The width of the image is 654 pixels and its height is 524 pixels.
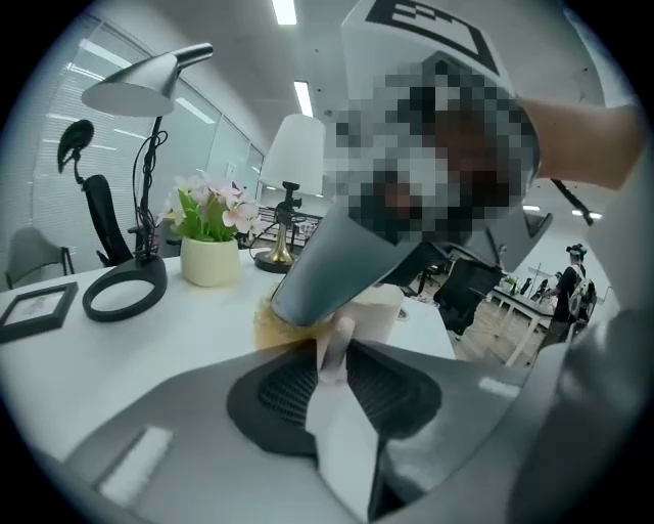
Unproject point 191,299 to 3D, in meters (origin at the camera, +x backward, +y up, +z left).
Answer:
(-0.185, -0.054, 0.206)

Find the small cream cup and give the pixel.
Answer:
[375,313]

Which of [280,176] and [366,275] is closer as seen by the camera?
[366,275]

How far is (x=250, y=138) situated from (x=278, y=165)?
3595mm

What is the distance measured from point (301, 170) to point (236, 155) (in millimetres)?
3241

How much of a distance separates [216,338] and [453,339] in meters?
2.26

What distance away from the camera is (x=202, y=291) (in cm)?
21.3

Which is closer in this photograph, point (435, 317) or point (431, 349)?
point (431, 349)

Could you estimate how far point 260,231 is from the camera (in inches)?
14.05

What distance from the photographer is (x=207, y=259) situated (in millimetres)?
221

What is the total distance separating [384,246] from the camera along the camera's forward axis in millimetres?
61

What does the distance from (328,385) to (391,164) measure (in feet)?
0.57

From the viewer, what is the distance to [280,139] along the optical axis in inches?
11.26

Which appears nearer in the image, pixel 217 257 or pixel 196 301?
pixel 196 301

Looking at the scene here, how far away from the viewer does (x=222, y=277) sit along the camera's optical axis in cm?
24.6

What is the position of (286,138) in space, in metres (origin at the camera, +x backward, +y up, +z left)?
(-0.282, 0.278, 0.092)

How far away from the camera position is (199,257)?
21.4 centimetres

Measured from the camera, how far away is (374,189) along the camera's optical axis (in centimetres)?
5.3
